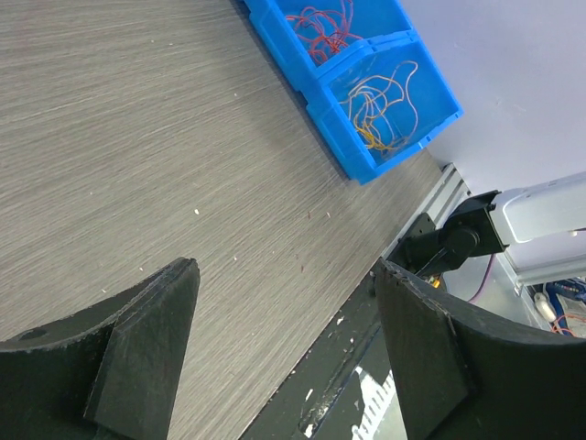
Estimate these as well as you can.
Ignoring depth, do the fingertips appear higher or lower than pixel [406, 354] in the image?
higher
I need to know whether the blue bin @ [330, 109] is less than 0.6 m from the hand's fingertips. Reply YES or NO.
YES
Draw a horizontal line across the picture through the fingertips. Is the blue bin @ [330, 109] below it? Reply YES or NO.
NO
